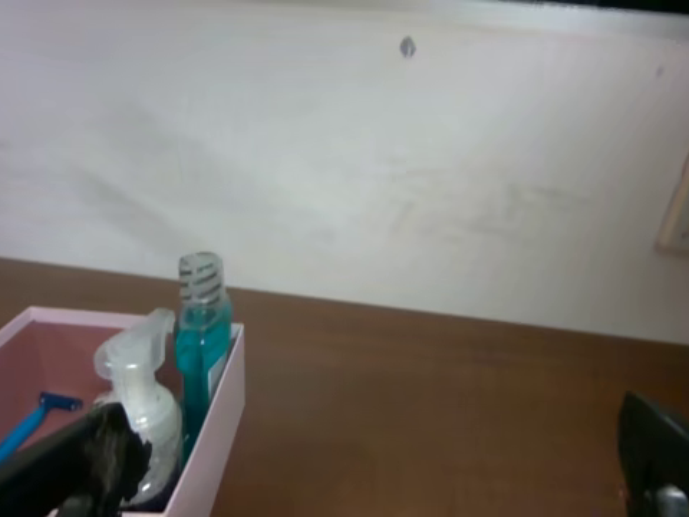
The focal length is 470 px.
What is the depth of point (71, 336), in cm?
42.1
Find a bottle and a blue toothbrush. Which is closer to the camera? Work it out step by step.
Bottle: pixel (205, 315), depth ≈ 34.0 cm
Blue toothbrush: pixel (52, 401), depth ≈ 42.2 cm
Depths: 34.0 < 42.2
Closer: bottle
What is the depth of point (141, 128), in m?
0.596
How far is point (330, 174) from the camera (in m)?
0.597
